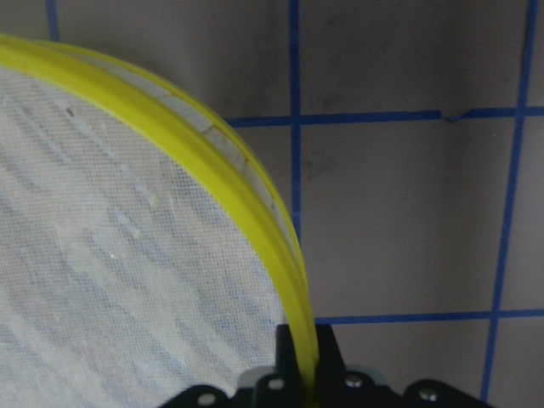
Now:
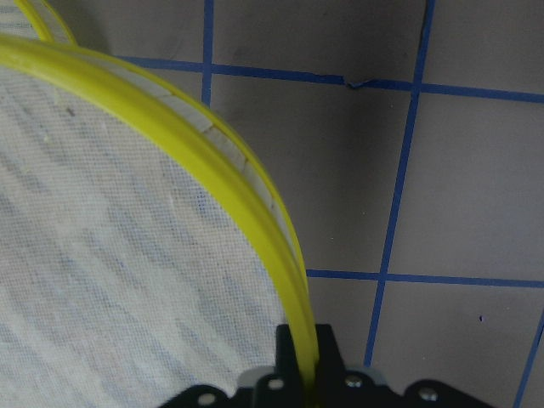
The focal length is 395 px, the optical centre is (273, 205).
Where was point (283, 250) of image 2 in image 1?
moved
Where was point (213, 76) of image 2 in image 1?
[302, 127]
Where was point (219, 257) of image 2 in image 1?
moved
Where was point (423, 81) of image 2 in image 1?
[528, 104]
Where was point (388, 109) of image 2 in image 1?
[490, 138]
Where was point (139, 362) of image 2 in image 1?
moved
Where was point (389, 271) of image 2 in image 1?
[502, 308]
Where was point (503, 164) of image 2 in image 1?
out of view
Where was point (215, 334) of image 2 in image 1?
moved
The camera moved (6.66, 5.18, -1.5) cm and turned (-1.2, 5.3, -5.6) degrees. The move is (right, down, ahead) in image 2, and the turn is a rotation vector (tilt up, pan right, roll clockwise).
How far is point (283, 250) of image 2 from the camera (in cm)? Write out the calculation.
In image 1: it moved, so can't triangulate
Depth by eye ≈ 11.6 cm
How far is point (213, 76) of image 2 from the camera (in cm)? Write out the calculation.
In image 1: (302, 127)
Lens distortion: small
Without the rotation = (302, 127) rotated by (1.2, -5.3, 5.6) degrees = (273, 120)
Shift in x = 273 - 213 = 60 px
Pixels from centre = 273 - 273 = 0 px
Depth = (focal length * move right - pixels from centre * move ahead) / shift = (395 * 6.66 - 0 * (-1.5)) / 60 = (2630.7 - 0) / 60 = 2630.7 / 60 = 43.8 cm
